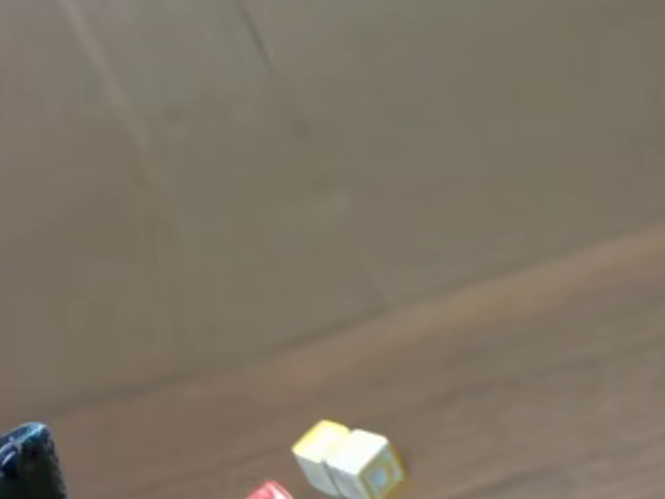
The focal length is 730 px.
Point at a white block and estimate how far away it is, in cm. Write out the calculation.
Location: (364, 464)
Edge pixels: (342, 494), (389, 442)
Size in the image = √((389 - 342)² + (494 - 442)²) = 70 px
Actual size ≈ 4.3 cm
Depth = focal length × actual size / size in the image = 730 × 4.3 / 70 = 44.8 cm
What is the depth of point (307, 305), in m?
0.685
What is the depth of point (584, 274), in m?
0.588
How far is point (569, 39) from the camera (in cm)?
57.6
